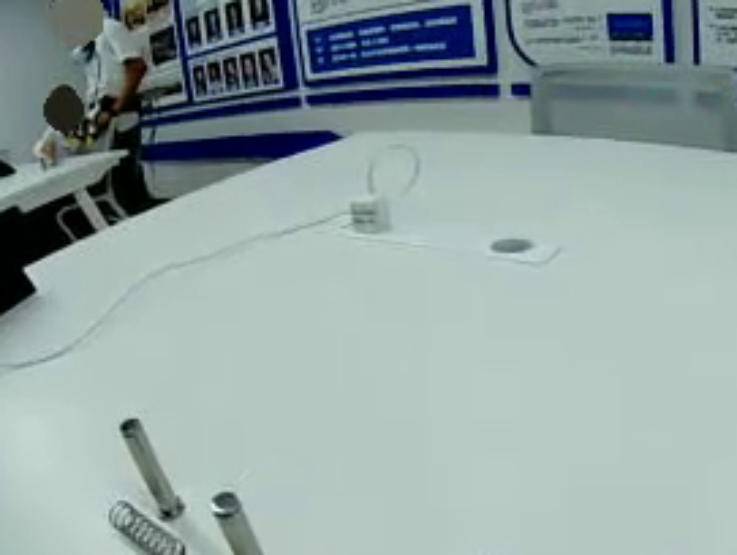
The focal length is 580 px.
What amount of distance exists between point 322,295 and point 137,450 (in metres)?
0.269

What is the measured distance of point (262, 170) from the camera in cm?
111.7

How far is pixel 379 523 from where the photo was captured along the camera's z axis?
0.825ft

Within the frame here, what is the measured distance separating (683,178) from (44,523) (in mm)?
831

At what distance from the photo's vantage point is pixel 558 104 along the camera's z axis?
108.3 centimetres

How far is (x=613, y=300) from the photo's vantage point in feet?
1.362

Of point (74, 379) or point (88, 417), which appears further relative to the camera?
point (74, 379)

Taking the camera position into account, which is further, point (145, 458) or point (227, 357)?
point (227, 357)

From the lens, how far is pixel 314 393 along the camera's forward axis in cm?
36.4

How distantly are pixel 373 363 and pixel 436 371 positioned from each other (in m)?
0.046

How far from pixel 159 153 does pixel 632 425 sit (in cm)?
465.2

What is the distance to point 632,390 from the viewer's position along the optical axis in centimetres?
30.9

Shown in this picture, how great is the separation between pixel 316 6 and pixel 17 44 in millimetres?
2860

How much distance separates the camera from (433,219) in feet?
2.180

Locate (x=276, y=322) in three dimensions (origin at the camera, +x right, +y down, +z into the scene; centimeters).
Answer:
(-7.7, 3.7, 47.2)

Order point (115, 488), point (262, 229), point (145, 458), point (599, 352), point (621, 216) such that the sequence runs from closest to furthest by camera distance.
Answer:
point (145, 458), point (115, 488), point (599, 352), point (621, 216), point (262, 229)

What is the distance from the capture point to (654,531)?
0.211m

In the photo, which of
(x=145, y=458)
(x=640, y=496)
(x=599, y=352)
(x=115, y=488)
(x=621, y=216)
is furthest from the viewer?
(x=621, y=216)

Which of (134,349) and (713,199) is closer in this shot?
(134,349)

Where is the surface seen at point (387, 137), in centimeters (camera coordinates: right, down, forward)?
(3.8, -31.6, 126.5)

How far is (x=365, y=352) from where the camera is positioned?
1.317ft

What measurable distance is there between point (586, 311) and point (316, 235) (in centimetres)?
35.0

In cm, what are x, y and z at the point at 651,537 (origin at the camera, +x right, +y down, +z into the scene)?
(12.1, 11.3, 20.8)
